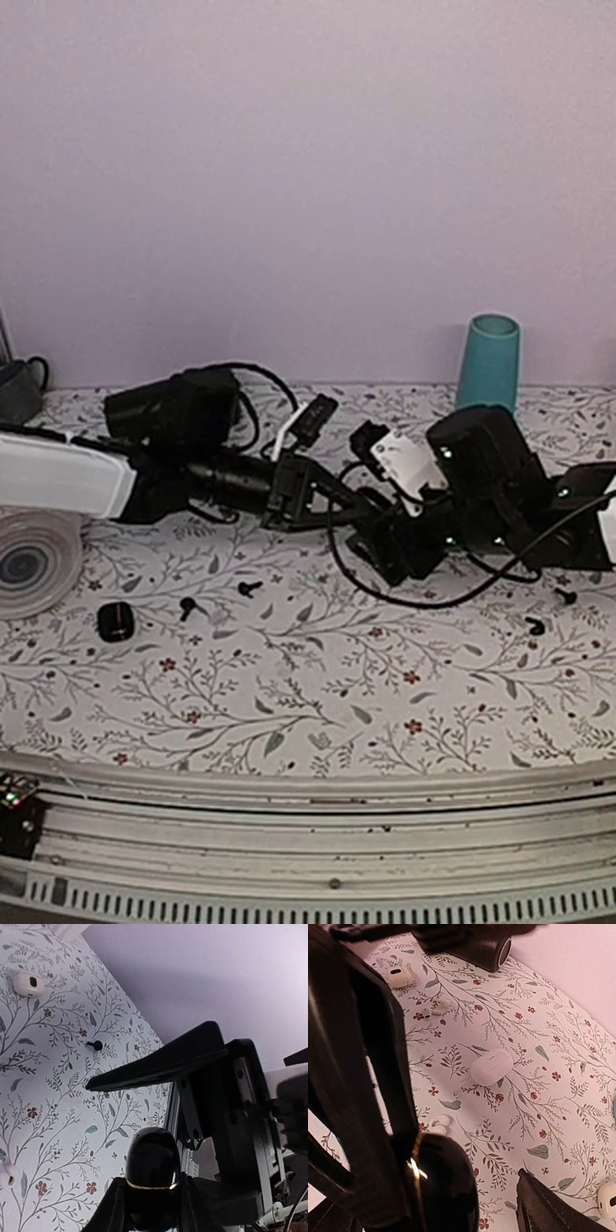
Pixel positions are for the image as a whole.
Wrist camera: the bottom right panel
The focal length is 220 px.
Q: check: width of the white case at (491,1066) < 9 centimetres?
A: yes
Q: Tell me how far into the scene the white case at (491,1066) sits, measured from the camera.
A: The white case at (491,1066) has a depth from the camera of 27.4 centimetres.
